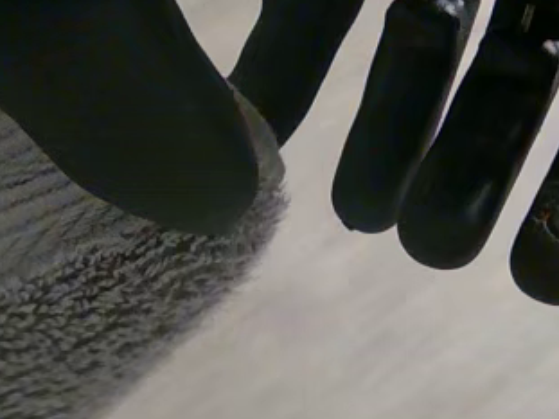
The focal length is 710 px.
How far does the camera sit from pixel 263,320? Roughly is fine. Maybe 55 cm.
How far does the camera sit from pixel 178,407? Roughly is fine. Maybe 52 cm.
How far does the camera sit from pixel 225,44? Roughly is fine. Maybe 61 cm.
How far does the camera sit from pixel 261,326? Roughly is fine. Maybe 55 cm.
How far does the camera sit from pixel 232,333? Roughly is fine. Maybe 54 cm.
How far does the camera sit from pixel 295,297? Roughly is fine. Maybe 56 cm.
